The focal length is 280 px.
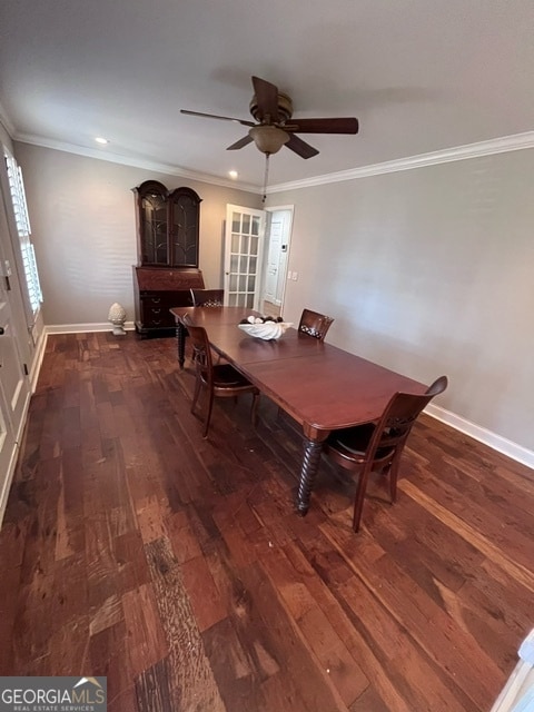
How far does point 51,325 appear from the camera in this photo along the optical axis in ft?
13.3

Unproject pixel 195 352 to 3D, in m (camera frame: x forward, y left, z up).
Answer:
(2.23, 0.56, 0.03)

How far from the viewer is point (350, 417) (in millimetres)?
1389

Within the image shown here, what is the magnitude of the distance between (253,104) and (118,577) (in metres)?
2.72

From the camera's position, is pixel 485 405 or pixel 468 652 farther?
pixel 485 405

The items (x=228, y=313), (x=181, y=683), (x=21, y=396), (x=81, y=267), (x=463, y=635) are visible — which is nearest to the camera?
(x=181, y=683)

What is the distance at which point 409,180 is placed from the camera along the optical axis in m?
2.96

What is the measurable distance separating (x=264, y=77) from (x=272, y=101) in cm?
33

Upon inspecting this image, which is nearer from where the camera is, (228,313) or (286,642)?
(286,642)

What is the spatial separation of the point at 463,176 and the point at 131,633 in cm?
382

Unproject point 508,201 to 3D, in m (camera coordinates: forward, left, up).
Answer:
(2.31, -1.97, 1.25)

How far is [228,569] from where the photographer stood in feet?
4.48

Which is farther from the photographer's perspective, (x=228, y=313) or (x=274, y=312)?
(x=274, y=312)

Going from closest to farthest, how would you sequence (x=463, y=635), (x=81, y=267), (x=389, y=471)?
(x=463, y=635)
(x=389, y=471)
(x=81, y=267)

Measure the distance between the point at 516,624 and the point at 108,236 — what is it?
532cm

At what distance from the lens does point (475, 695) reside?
104 centimetres

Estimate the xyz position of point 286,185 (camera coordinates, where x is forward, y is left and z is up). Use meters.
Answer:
(4.62, -0.32, 2.78)

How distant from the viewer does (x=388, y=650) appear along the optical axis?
3.73 feet

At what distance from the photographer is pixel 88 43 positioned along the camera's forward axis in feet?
5.31

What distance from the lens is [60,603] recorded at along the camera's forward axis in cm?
117

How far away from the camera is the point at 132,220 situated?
4188mm

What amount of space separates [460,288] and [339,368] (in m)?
1.68

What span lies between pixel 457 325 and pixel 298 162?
2.60m
